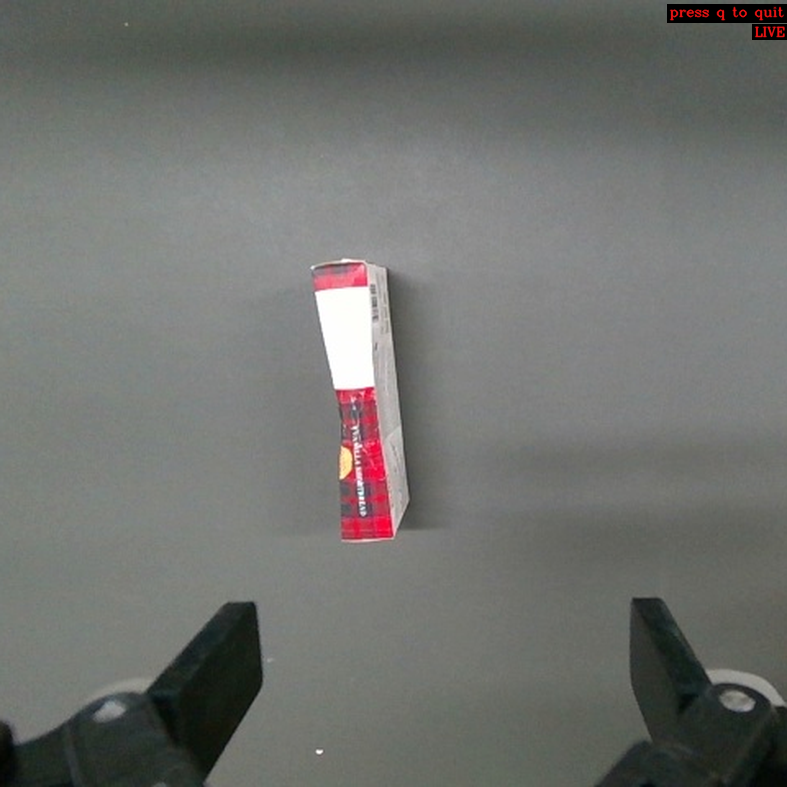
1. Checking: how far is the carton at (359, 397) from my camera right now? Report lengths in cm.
47.2 cm
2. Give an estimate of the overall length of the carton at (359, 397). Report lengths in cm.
21.3 cm
